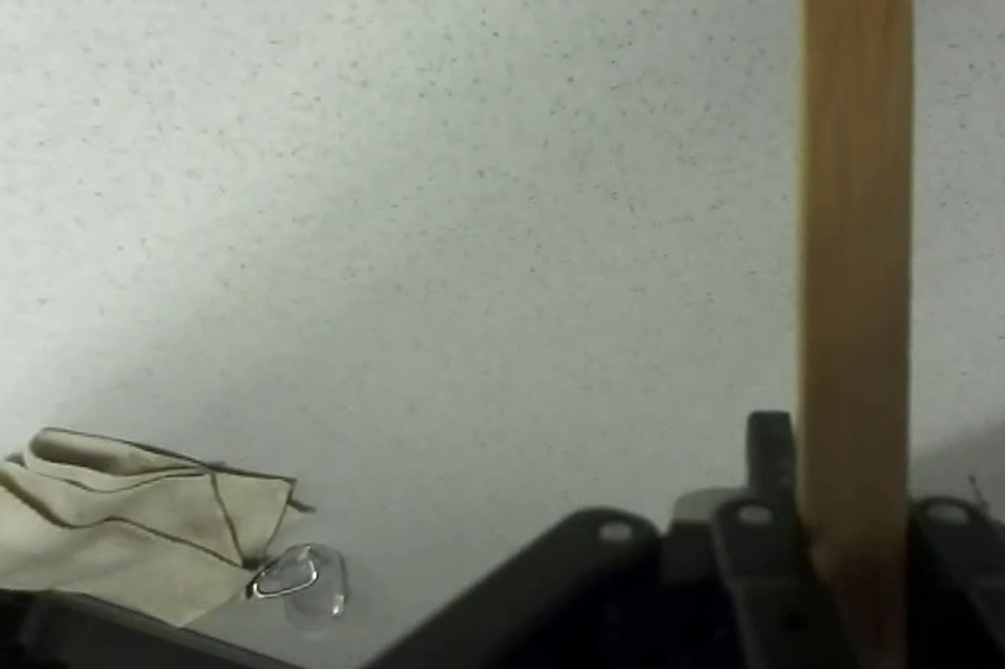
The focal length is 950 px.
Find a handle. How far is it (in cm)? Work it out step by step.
Pixel: (857, 210)
Opposite edges: (798, 278), (910, 279)
Apparent span = sqrt((910 - 798)^2 + (279 - 278)^2) = 112 px
Real span: about 1.4 cm
Depth = focal length * real span / apparent span = 950 * 1.4 / 112 = 11.9 cm
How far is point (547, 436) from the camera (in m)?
0.51
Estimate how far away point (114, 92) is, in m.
0.33
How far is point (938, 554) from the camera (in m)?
0.12
